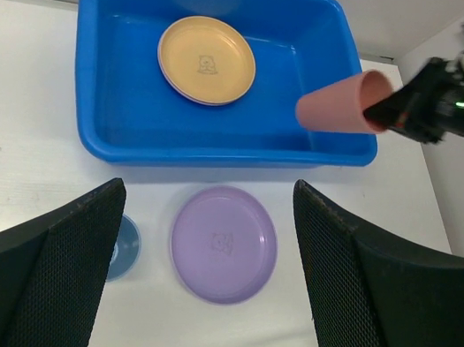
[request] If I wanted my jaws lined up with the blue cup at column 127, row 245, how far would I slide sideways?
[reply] left by 12.2 centimeters
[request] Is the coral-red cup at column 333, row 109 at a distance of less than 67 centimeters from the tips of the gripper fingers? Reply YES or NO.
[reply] YES
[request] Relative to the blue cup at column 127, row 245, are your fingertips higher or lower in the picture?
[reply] higher
